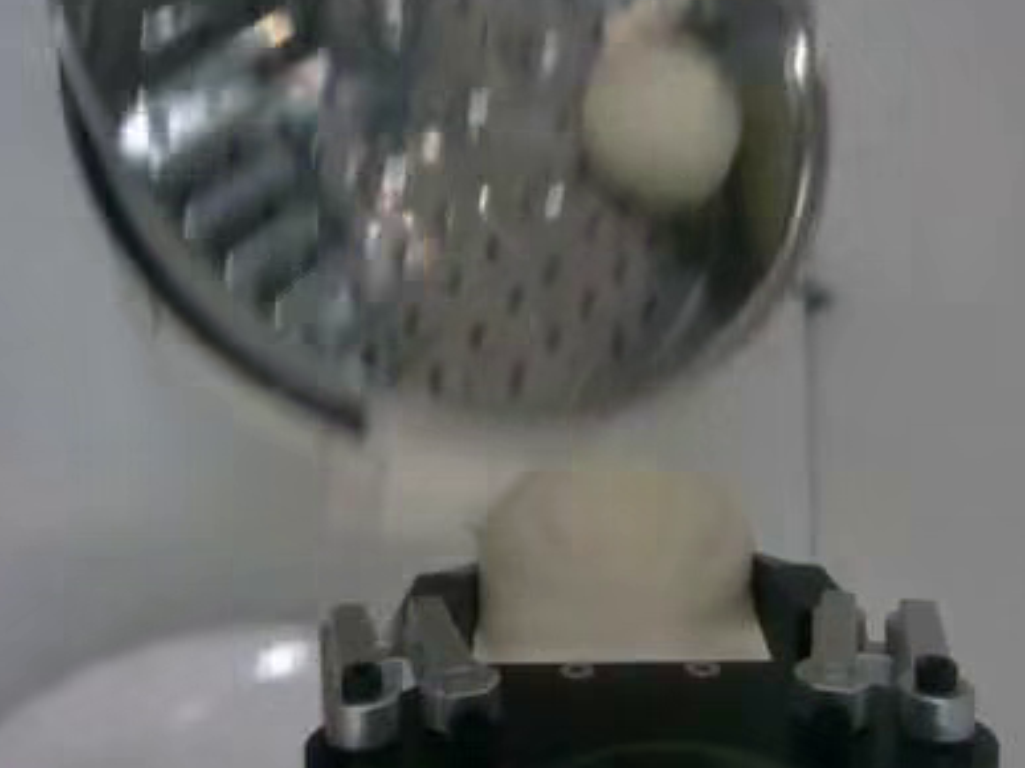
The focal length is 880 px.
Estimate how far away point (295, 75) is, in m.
0.350
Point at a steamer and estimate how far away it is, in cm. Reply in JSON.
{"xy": [427, 131], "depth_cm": 36.9}
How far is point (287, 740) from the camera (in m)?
0.432
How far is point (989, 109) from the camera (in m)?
0.652
